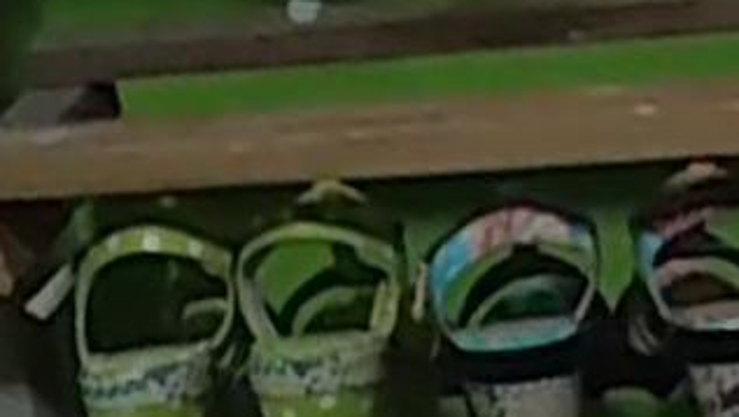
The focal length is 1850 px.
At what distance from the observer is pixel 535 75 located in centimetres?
94.1

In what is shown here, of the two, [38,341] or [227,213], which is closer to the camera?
[227,213]

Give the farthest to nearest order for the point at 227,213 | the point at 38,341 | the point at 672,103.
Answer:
1. the point at 38,341
2. the point at 227,213
3. the point at 672,103

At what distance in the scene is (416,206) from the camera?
2.817 ft

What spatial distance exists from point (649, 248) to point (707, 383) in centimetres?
7.7

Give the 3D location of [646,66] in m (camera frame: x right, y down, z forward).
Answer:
(0.142, -0.073, 0.939)

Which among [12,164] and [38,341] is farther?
[38,341]

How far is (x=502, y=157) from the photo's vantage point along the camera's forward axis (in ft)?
2.668

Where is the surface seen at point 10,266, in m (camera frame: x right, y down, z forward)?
(-0.173, 0.028, 0.900)

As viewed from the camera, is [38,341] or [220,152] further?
[38,341]

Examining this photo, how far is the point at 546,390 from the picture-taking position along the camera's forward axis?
81.1 cm

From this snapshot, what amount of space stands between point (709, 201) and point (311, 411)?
0.207 m

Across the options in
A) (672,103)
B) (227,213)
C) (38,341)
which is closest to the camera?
(672,103)

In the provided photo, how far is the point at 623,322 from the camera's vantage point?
3.159 ft

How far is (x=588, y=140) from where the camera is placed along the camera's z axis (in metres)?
0.798

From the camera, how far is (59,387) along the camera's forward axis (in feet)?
3.219

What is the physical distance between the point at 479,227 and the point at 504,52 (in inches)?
5.32

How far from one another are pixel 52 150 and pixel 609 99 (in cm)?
25.9

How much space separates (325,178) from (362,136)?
0.032 meters

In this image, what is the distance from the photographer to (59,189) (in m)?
0.848

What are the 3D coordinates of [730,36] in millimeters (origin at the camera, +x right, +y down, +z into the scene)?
(182, -87, 922)

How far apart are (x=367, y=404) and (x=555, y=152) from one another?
0.150 m

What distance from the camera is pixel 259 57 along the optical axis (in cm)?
99.1
